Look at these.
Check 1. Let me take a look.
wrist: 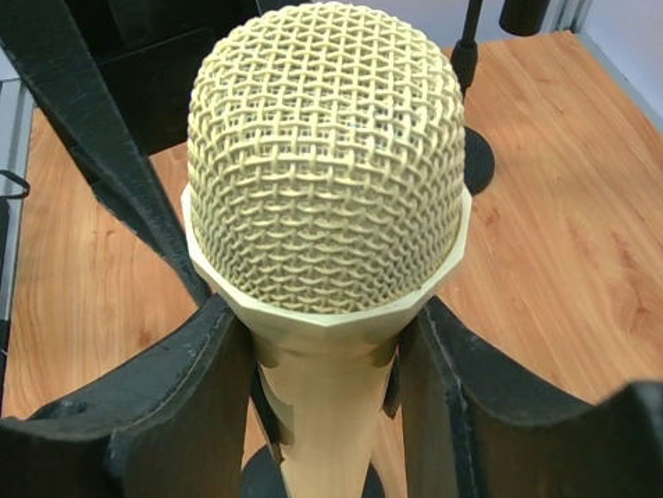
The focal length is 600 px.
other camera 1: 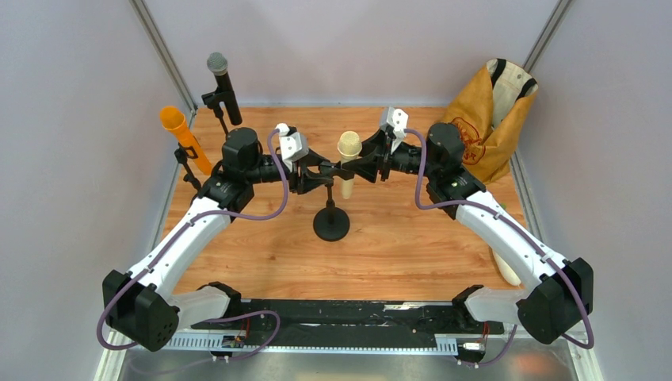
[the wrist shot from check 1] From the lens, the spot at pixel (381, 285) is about 9.1 cm away.
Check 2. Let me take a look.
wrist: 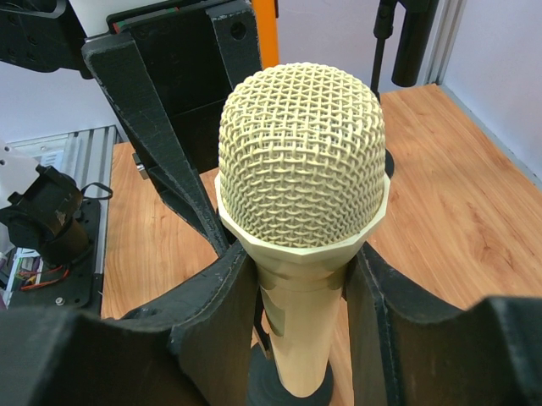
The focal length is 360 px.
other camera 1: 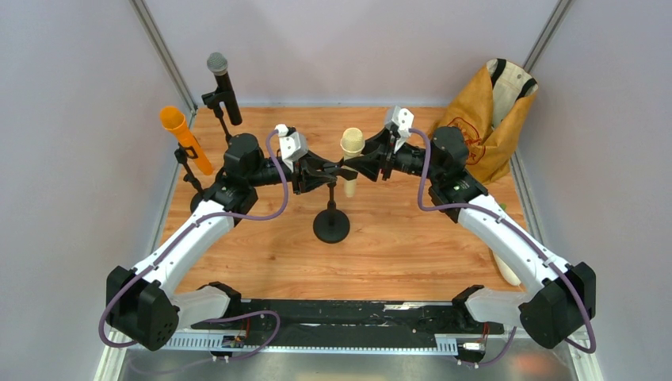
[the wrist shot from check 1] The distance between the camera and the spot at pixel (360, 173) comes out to 8.0 cm.
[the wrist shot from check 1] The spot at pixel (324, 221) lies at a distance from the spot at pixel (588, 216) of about 58.1 cm.
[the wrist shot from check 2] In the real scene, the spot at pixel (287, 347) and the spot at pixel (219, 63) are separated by 14.2 cm, point to point.
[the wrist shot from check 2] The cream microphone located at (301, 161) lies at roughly 7.9 cm from the camera.
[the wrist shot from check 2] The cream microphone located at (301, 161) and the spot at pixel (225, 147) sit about 2.2 cm from each other.
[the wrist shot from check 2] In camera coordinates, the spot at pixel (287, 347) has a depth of 16.1 cm.
